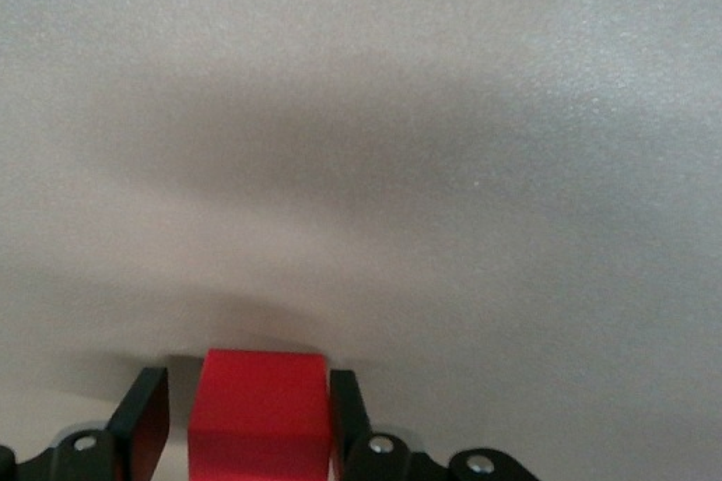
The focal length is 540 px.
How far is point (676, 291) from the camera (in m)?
0.15
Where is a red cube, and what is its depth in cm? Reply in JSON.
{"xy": [260, 434], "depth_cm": 13.0}
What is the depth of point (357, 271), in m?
0.15
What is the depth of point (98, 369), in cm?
16.1
